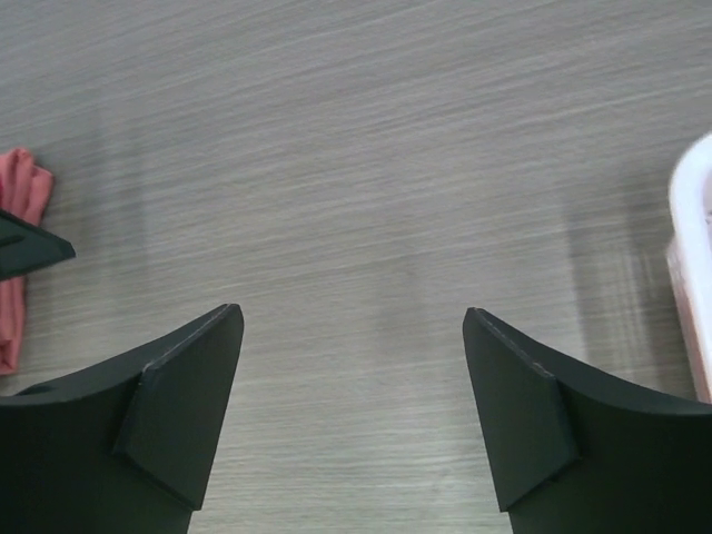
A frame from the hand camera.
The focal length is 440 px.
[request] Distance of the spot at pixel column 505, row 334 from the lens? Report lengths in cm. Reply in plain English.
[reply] The camera is separated from the spot at pixel column 505, row 334 by 11.7 cm.
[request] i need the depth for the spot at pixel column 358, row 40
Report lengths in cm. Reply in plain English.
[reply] The scene depth at the spot at pixel column 358, row 40 is 38.4 cm.
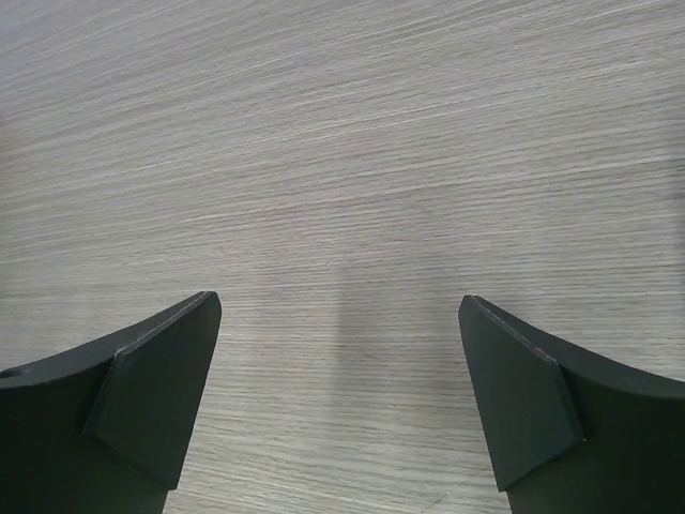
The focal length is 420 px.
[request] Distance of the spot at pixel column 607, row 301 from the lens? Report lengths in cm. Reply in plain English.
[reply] The camera is separated from the spot at pixel column 607, row 301 by 19.2 cm.
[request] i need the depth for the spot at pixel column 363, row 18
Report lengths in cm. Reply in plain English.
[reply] The scene depth at the spot at pixel column 363, row 18 is 29.0 cm.
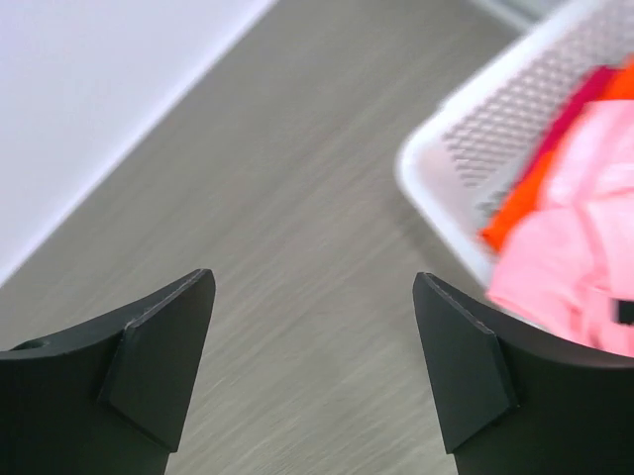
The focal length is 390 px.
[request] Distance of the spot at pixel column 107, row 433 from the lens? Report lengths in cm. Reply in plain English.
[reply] The camera is separated from the spot at pixel column 107, row 433 by 7.8 cm.
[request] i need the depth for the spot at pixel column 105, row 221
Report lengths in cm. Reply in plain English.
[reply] The scene depth at the spot at pixel column 105, row 221 is 60.2 cm.
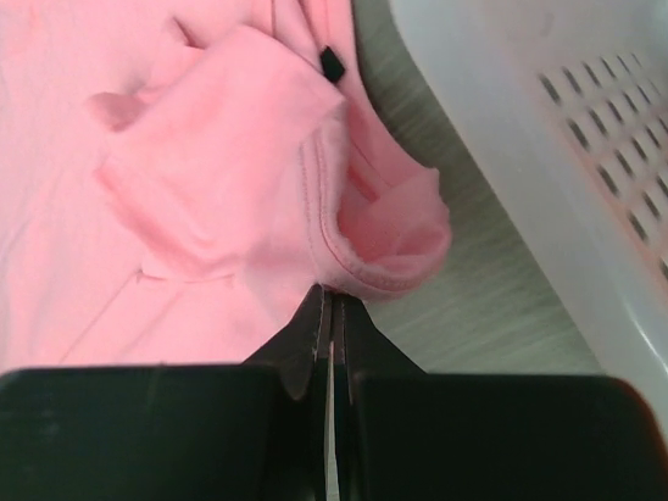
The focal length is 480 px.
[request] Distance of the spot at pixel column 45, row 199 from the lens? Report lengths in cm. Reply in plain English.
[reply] The camera is separated from the spot at pixel column 45, row 199 by 36.9 cm.
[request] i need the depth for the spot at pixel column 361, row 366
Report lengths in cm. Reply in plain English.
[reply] The scene depth at the spot at pixel column 361, row 366 is 8.5 cm.
